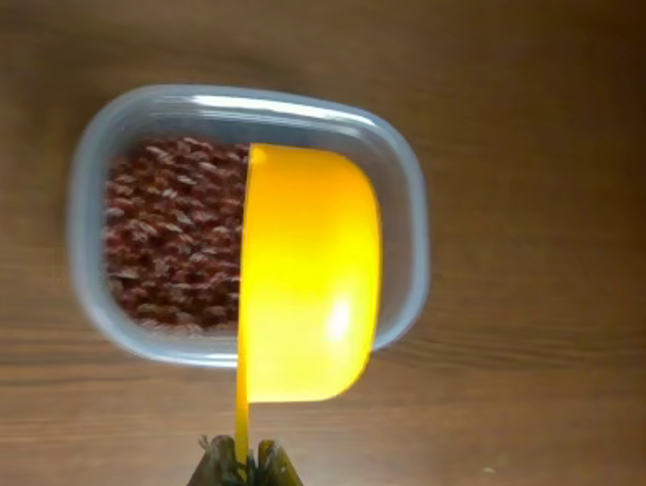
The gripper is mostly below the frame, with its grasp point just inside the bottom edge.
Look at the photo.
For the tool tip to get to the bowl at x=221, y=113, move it 15 mm left, 34 mm up and 173 mm forward.
